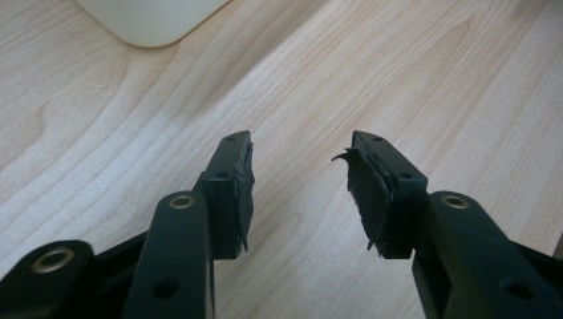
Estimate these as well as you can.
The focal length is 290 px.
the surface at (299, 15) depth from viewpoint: 18.6 cm
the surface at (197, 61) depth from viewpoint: 16.4 cm
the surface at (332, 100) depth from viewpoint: 17.2 cm
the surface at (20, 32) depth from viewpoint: 15.2 cm
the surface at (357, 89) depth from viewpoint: 17.7 cm
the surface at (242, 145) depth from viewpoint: 9.7 cm
